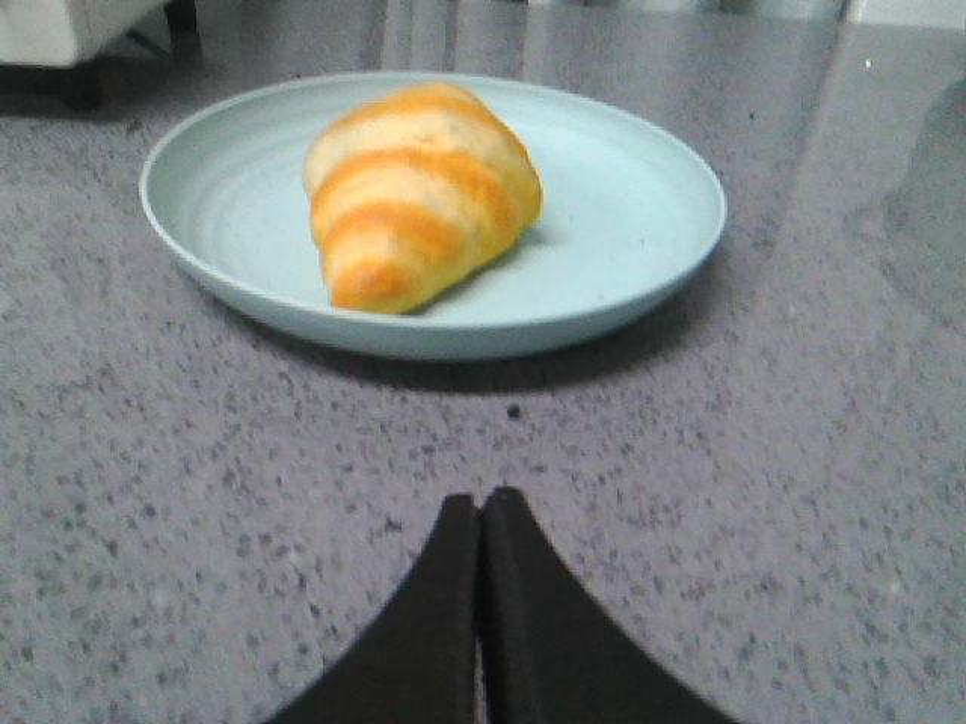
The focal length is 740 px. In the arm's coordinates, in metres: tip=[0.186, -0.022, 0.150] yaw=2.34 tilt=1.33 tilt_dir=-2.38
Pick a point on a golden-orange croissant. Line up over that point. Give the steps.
Golden-orange croissant: pixel (424, 189)
Where the gripper would land: (490, 697)
Offset right in the picture: about -0.019 m
Offset up in the picture: about 0.142 m
Picture right, in the arm's axes = (cos(yaw), sin(yaw)) = (cos(2.34), sin(2.34)) = (-0.696, 0.718)
Picture up, in the arm's axes = (-sin(yaw), cos(yaw)) = (-0.718, -0.696)
Move = offset right * picture right + offset up * picture up = -0.019 * (-0.696, 0.718) + 0.142 * (-0.718, -0.696) = (-0.089, -0.112) m
New position = tip + move = (0.186, -0.022) + (-0.089, -0.112) = (0.097, -0.134) m
Distance to move = sqrt((-0.089)^2 + (-0.112)^2) = 0.143 m
Already lined up (within 0.02 m)? 0.143 >= 0.02, so no
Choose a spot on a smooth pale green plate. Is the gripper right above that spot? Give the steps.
Smooth pale green plate: pixel (628, 225)
Where the gripper would land: (490, 697)
Offset right in the picture: about 0.058 m
Offset up in the picture: about 0.188 m
Picture right, in the arm's axes = (cos(yaw), sin(yaw)) = (cos(2.34), sin(2.34)) = (-0.696, 0.718)
Picture up, in the arm's axes = (-sin(yaw), cos(yaw)) = (-0.718, -0.696)
Move = offset right * picture right + offset up * picture up = 0.058 * (-0.696, 0.718) + 0.188 * (-0.718, -0.696) = (-0.175, -0.089) m
New position = tip + move = (0.186, -0.022) + (-0.175, -0.089) = (0.011, -0.111) m
Distance to move = sqrt((-0.175)^2 + (-0.089)^2) = 0.196 m
Lined up (within 0.02 m)? 0.196 >= 0.02, so no
